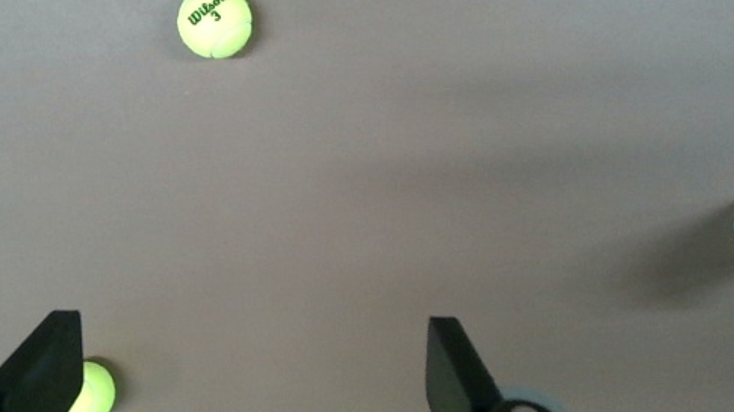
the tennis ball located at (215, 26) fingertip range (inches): 16
